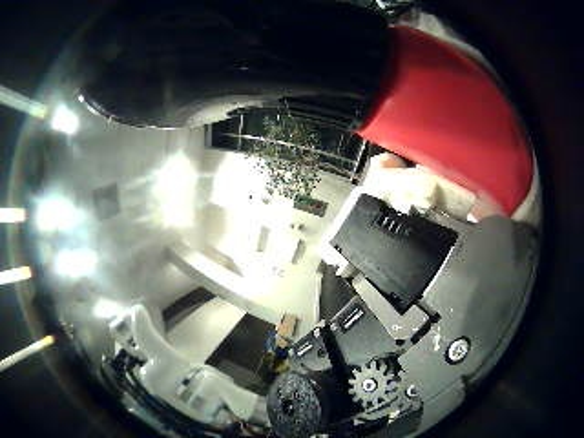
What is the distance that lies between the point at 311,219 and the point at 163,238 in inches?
154.13

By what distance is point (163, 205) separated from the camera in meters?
2.669

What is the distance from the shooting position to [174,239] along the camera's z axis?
10.373 feet

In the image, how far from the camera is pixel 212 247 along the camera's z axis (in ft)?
13.338

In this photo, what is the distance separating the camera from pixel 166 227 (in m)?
2.889

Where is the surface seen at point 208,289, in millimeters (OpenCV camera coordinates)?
(-2075, 1901, 2976)

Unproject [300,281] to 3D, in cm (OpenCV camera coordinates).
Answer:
(28.1, 176.2, 344.5)

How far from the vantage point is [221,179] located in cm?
345.9

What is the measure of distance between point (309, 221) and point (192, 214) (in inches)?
132.80

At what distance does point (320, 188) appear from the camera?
3.030m

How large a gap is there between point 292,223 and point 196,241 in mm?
3237

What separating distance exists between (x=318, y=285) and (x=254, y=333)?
2.393m

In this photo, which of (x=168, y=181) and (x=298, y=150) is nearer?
(x=298, y=150)

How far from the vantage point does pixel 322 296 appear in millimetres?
2923

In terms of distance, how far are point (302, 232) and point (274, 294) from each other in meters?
1.604

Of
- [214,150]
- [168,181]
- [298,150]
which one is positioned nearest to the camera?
[298,150]

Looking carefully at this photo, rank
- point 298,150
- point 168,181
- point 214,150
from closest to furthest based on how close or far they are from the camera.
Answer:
point 298,150, point 168,181, point 214,150

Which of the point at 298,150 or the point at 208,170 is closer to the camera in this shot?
the point at 298,150

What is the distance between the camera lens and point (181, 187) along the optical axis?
3047mm

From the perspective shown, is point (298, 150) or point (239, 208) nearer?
point (298, 150)

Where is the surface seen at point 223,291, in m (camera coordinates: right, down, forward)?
(-1.570, 1.800, 2.841)

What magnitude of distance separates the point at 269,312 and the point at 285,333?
78.7cm

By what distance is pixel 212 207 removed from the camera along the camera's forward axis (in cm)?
382.9
